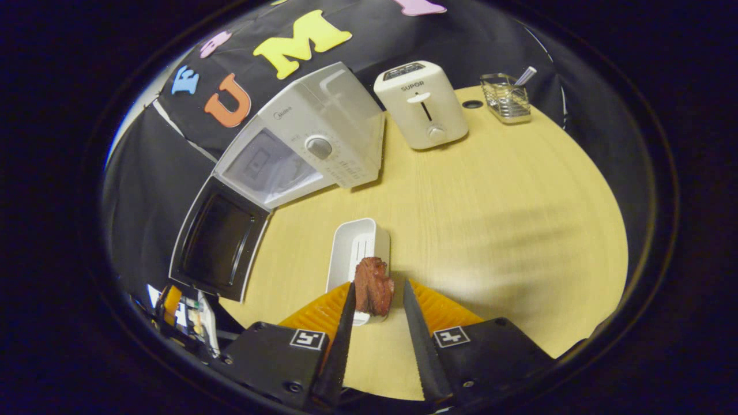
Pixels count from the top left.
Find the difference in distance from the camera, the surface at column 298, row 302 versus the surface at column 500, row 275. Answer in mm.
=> 125
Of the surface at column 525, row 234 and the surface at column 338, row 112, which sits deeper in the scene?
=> surface at column 338, row 112
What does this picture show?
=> A two-jawed gripper is holding a reddish-brown item over a white container on a wooden table with kitchen appliances.
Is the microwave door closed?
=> No, it's open.
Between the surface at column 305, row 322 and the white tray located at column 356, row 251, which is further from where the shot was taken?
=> white tray located at column 356, row 251
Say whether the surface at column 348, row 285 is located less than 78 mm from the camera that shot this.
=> No
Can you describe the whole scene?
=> A light wooden table holds a microwave with its door open, a white toaster, a wire basket and a white container. A gripper at the bottom of the view has a reddish-brown, meat-like item between its jaws. Dark fabric with colourful letters hangs behind the table.
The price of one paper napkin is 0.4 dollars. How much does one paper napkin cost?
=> One paper napkin costs 0.4 dollars.
